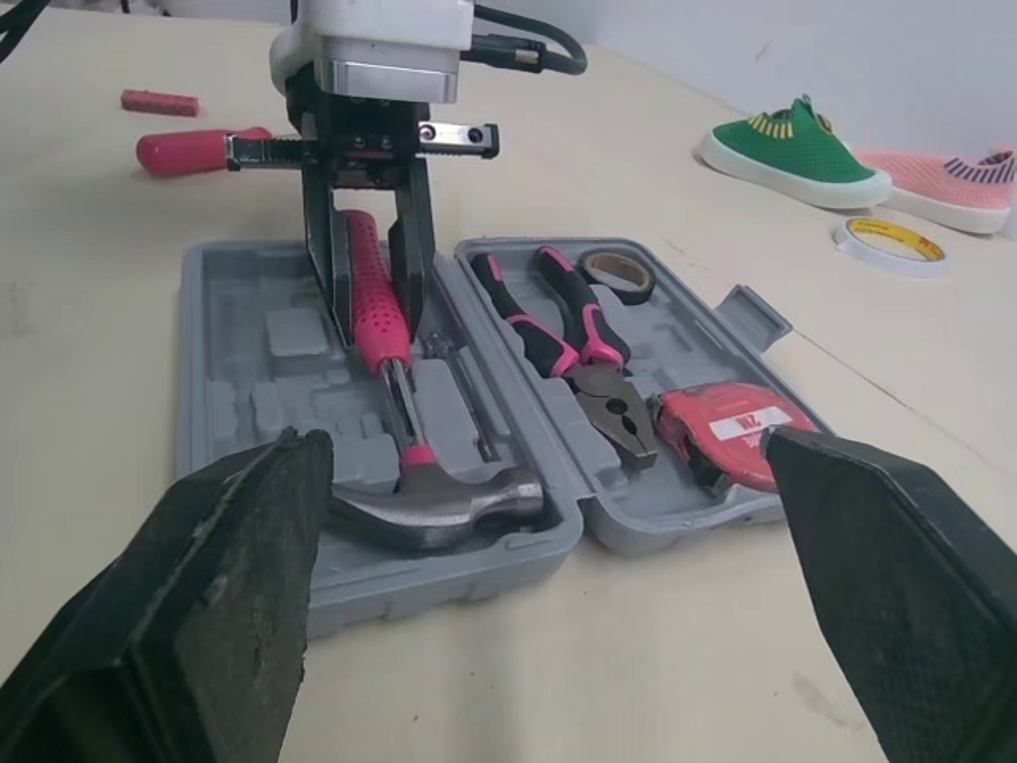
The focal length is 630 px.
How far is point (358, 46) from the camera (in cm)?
17.6
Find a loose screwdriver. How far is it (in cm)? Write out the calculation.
Position in the image: (193, 153)
Edge pixels: (203, 131), (206, 172)
Size in pixels = √((206 - 203)² + (172 - 131)²) = 41 px
Physical size ≈ 2.5 cm
Depth = focal length × physical size / size in pixels = 630 × 2.5 / 41 = 38.4 cm
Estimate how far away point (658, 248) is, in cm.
40.7
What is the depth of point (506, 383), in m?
0.24
